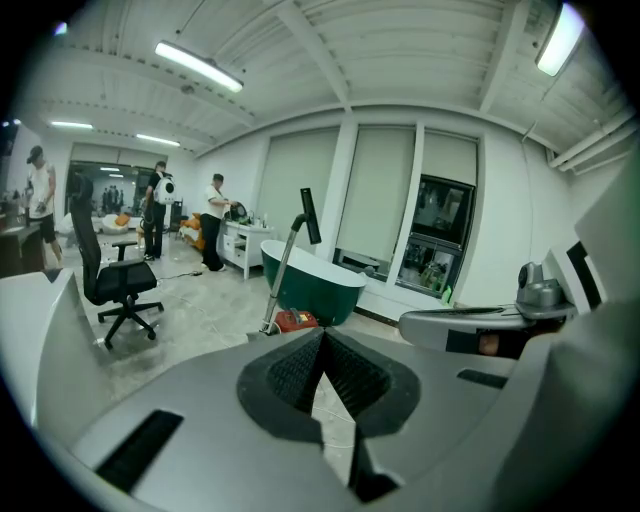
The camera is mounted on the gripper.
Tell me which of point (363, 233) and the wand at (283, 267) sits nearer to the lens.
the wand at (283, 267)
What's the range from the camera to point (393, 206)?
1.7 meters
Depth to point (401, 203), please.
1.7 meters
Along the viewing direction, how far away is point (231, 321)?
1.2 meters
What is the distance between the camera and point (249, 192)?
2.6 meters
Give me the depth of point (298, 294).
1.5 meters
